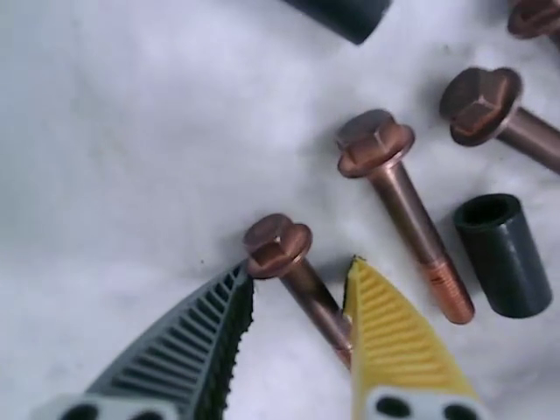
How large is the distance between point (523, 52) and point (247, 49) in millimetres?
66

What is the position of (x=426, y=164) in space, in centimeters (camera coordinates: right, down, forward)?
(4.0, -1.1, 10.4)

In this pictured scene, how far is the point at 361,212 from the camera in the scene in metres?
0.109

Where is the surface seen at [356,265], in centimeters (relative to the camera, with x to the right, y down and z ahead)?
(2.3, 1.7, 11.2)

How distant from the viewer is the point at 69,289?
11.5 cm

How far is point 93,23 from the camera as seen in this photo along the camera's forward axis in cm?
8.9

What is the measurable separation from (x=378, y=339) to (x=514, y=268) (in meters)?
0.040

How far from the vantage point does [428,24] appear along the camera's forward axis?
0.300 feet

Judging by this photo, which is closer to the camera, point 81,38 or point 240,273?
point 81,38

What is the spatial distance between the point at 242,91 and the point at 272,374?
3.49 inches

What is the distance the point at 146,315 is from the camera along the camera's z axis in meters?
0.119

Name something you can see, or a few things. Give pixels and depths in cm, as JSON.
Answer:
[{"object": "copper bolt", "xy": [278, 245], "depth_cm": 9.9}]

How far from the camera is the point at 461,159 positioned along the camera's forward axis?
104 mm

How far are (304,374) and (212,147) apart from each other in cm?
8.0

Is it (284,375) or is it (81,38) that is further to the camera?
(284,375)

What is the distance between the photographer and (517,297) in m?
0.105

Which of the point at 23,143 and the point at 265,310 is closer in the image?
the point at 23,143

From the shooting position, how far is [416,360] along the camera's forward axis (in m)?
0.091
